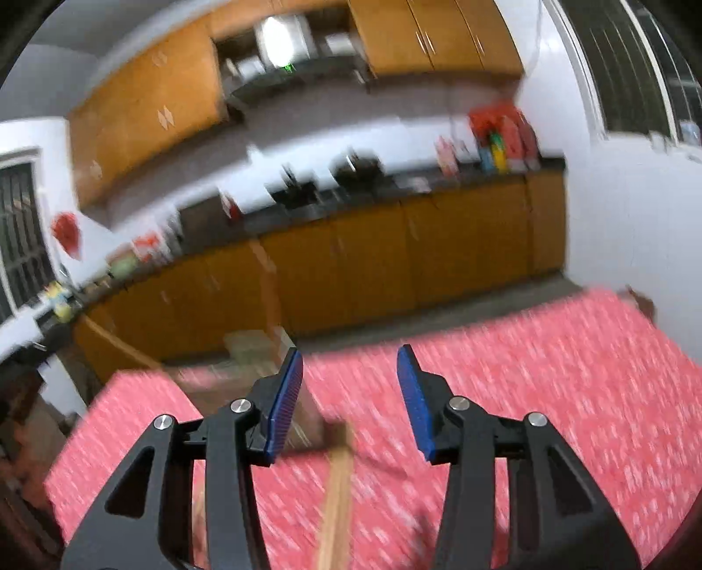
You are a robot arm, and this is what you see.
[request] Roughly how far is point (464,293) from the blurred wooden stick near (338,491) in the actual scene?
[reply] approx 4.9 feet
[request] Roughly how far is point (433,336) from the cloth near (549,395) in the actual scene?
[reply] approx 3.9 feet
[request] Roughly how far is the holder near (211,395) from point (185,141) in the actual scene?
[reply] approx 6.1 feet
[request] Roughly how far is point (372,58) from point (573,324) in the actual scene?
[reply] approx 5.4 feet
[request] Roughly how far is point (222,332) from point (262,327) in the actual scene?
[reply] approx 0.9 feet
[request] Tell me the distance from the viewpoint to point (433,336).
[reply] 4.7 feet, roughly.
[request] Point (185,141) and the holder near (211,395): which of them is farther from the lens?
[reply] Point (185,141) is the more distant one.
